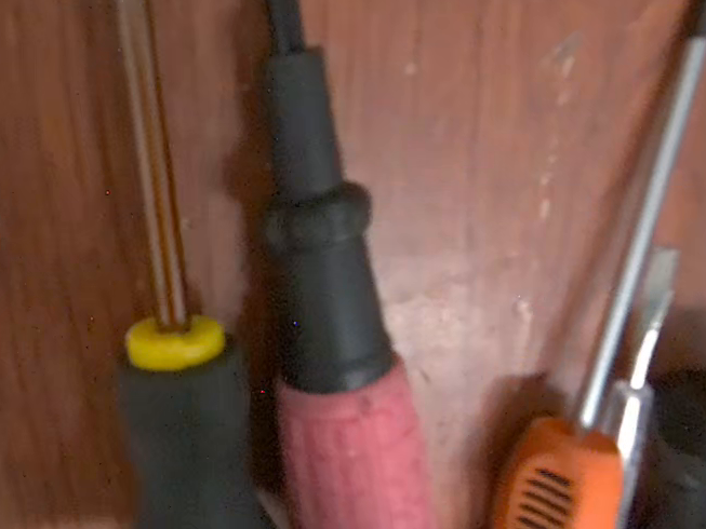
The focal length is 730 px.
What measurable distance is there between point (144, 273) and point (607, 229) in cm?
7.6

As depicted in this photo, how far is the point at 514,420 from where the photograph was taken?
0.136m

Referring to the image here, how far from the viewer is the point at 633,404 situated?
134 millimetres

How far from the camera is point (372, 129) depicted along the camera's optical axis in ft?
0.361

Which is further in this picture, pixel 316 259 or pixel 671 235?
pixel 671 235

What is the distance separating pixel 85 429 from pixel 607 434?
0.090 metres

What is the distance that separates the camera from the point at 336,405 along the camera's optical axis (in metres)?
0.102

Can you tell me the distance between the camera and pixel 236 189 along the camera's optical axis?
0.349 ft

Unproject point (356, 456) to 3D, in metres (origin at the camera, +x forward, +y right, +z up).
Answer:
(0.104, 0.000, -0.026)

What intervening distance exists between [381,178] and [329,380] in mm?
30

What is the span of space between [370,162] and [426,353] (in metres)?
0.033

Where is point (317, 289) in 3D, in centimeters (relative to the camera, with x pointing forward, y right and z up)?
(9.9, -0.6, -0.3)

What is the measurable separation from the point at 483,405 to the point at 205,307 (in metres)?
0.053

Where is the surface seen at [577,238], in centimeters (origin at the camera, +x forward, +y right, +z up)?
(12.7, 3.6, 0.4)

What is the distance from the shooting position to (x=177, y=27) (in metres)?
0.097

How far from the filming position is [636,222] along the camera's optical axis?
4.93 inches

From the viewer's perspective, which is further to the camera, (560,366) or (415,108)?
(560,366)

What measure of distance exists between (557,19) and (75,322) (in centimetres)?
8.3

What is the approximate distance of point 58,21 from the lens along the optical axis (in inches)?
3.62

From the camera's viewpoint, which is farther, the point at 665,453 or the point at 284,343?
the point at 665,453

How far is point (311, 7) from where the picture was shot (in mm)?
102
